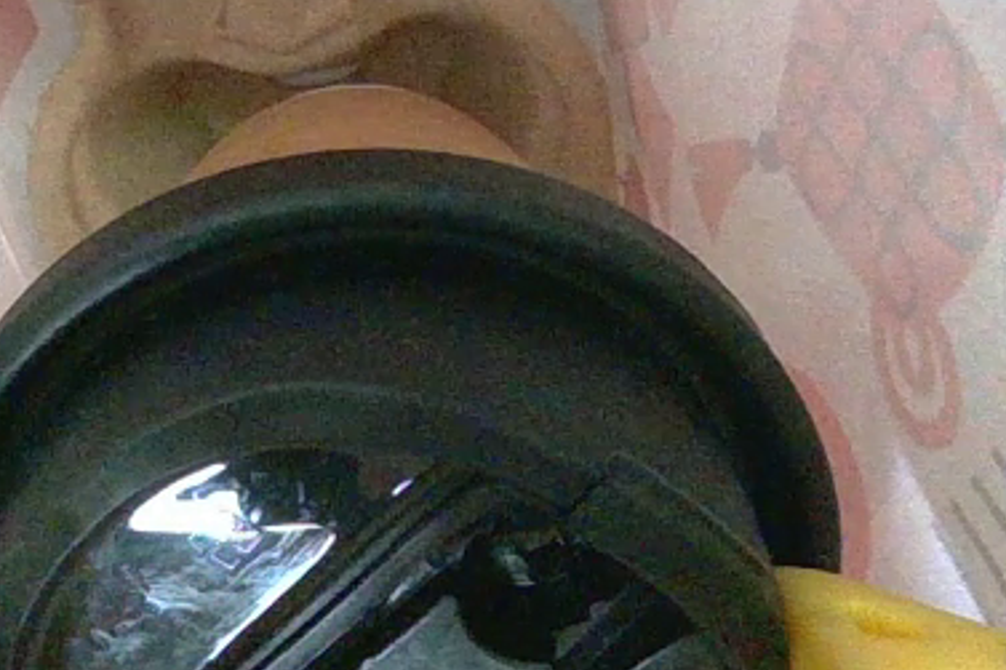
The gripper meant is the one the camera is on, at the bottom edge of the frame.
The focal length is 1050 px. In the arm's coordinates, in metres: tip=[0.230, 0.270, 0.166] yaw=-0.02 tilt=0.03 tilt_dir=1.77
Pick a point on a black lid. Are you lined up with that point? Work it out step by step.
Black lid: pixel (372, 508)
Spot straight below the gripper: (372, 638)
Offset right in the picture ≈ 0.001 m
Offset up in the picture ≈ 0.022 m
Picture right, in the arm's axes = (cos(yaw), sin(yaw)) = (cos(-0.02), sin(-0.02)) = (1.000, -0.020)
Picture up, in the arm's axes = (-sin(yaw), cos(yaw)) = (0.020, 1.000)
Move = offset right × picture right + offset up × picture up = 0.001 × (1.000, -0.020) + 0.022 × (0.020, 1.000) = (0.001, 0.022) m
Goal = tip + move = (0.230, 0.270) + (0.001, 0.022) = (0.231, 0.292) m
Distance to move = √(0.001² + 0.022²) = 0.022 m
Lined up (within 0.02 m)? 0.022 ≥ 0.02, so no
